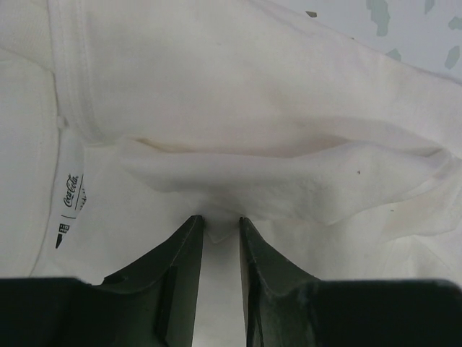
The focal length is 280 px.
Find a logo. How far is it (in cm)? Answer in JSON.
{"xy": [71, 183], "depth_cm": 14.5}
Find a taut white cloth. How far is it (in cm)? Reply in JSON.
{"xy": [221, 110], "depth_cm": 12.6}
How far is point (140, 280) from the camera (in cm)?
7.0
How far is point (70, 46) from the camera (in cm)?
10.6
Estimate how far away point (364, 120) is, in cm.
15.2
